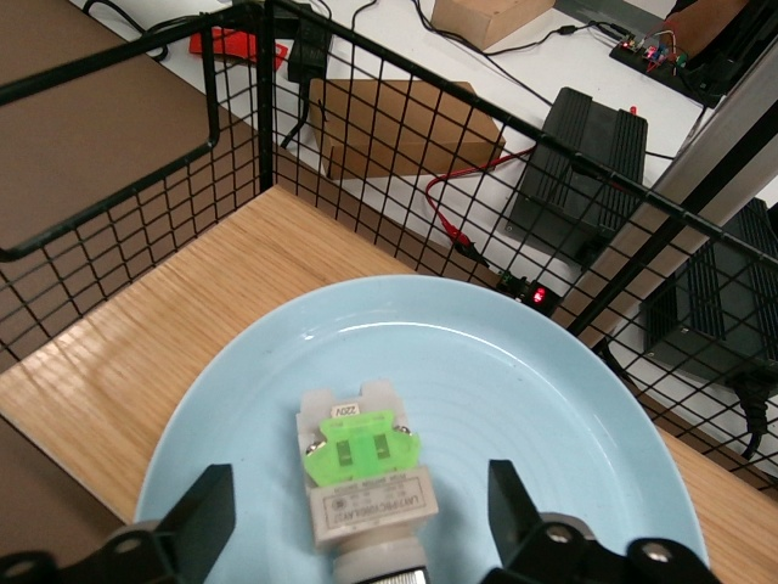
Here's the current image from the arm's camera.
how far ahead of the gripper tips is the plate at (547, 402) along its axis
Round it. about 0.03 metres
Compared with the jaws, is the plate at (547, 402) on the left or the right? right
